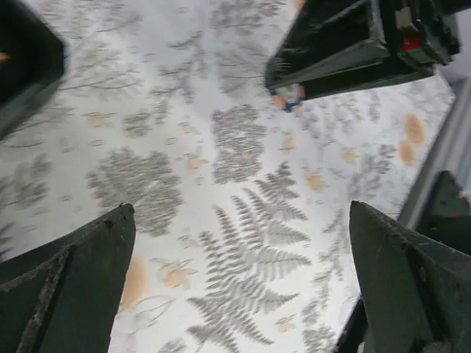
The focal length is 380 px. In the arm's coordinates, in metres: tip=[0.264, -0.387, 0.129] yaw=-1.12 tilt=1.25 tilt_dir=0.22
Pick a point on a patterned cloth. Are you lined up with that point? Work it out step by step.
Patterned cloth: at (163, 123)
Spot straight below the gripper: (138, 243)
Offset right in the picture ~ 0.011 m
Offset up in the picture ~ 0.085 m
Picture right, in the arm's axes = (cos(yaw), sin(yaw)) = (cos(-1.12), sin(-1.12)) = (0.436, -0.900)
Picture up, in the arm's axes = (-sin(yaw), cos(yaw)) = (0.900, 0.436)
Move = offset right * picture right + offset up * picture up = 0.011 * (0.436, -0.900) + 0.085 * (0.900, 0.436) = (0.081, 0.027) m
New position = tip + move = (0.264, -0.387) + (0.081, 0.027) = (0.345, -0.360) m
Length of the move = sqrt(0.081**2 + 0.027**2) = 0.085 m
Lined up (within 0.02 m)? 0.085 >= 0.02, so no
